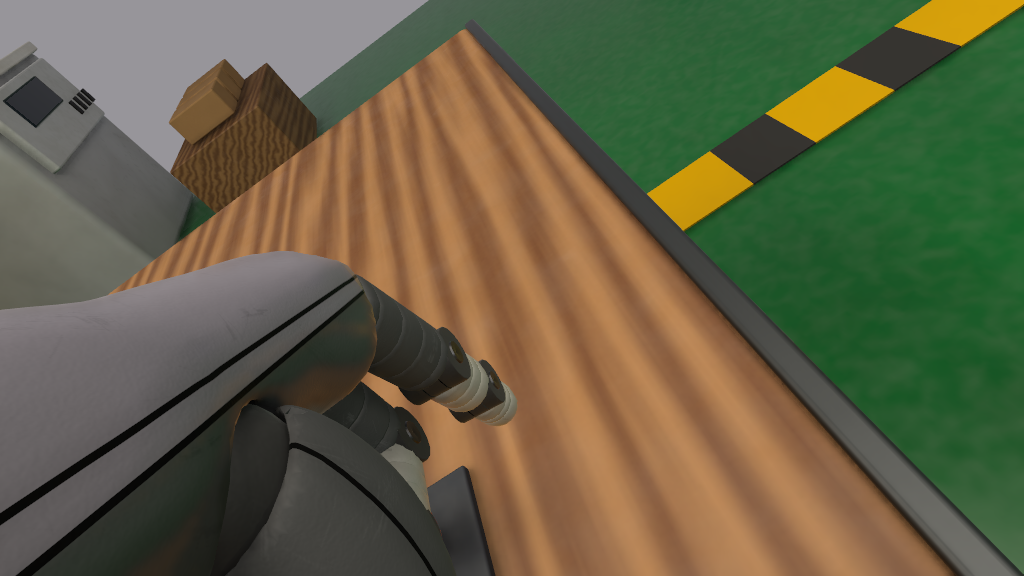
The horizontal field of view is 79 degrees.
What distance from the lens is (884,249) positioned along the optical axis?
127.8 cm

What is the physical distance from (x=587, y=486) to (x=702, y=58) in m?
2.05

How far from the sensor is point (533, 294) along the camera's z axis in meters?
0.52

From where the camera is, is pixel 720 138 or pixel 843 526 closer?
pixel 843 526

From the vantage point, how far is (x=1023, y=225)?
3.798 feet

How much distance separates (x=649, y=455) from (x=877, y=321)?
1.03 meters

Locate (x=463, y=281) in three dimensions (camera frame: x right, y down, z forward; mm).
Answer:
(-45, -6, 583)

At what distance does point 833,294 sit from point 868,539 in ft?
3.66

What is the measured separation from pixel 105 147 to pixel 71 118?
257 mm

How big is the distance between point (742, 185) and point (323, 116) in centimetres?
320.8

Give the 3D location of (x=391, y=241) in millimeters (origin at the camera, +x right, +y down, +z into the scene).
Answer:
(-137, -53, 711)

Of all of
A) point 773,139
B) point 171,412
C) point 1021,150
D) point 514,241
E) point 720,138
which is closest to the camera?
point 171,412

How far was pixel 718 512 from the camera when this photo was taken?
1.061 feet

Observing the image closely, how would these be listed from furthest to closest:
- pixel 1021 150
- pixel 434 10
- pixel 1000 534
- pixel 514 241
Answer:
pixel 434 10 > pixel 1021 150 > pixel 1000 534 > pixel 514 241

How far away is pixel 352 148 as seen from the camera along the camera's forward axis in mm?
984

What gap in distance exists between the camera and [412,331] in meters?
0.14

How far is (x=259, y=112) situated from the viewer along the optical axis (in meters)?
3.22

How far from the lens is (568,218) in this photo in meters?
0.56

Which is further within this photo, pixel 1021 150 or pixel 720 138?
pixel 720 138

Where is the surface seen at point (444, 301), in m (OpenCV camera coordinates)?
(-0.062, 0.013, 0.578)

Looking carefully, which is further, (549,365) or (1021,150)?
(1021,150)

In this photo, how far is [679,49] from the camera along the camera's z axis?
223.2 cm

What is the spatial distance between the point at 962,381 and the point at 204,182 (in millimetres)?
3405
